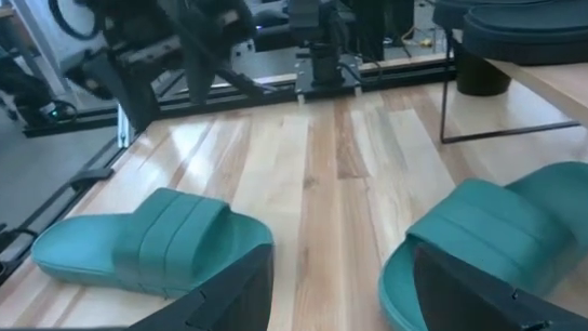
Reaching the black slide at pixel (x=563, y=31) means the fingers travel 6.4 inches right, 3.1 inches up and 6.6 inches forward.
The forward offset of the teal slide at pixel (x=522, y=228) from the gripper's fingertips along the gripper's pointing direction is 4.9 inches.
Compared with the jaws, the teal slide at pixel (x=522, y=228) is off to the right.
